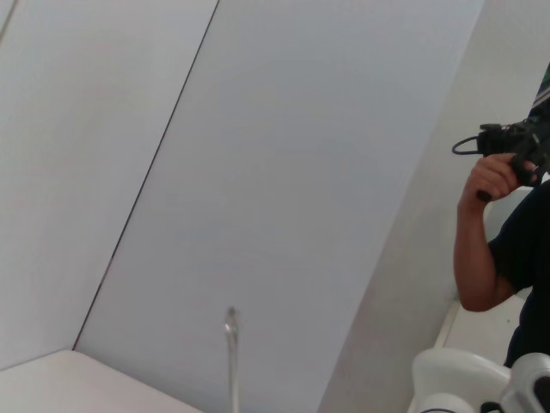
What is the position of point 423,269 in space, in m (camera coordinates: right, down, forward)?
(0.473, 0.186, 1.614)

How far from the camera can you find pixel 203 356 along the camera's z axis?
791 mm

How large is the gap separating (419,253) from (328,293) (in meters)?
0.906

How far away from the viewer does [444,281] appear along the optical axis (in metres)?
1.615

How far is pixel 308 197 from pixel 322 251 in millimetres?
85

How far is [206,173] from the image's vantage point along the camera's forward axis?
0.799m

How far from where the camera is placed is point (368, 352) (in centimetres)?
159.7

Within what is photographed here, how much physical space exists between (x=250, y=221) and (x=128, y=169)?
194 millimetres

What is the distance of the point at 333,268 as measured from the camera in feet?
2.598

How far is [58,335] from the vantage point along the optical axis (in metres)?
0.740

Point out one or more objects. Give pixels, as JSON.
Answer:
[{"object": "person", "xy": [503, 249]}]

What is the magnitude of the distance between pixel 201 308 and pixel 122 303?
0.120 metres

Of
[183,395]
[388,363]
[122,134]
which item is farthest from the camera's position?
[388,363]

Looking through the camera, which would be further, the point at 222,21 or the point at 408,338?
the point at 408,338

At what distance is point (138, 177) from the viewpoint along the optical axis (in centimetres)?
77.7

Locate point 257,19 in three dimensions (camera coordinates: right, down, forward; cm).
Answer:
(-1.8, -28.9, 80.2)

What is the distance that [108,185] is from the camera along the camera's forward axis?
698mm

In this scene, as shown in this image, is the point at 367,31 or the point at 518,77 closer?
the point at 367,31
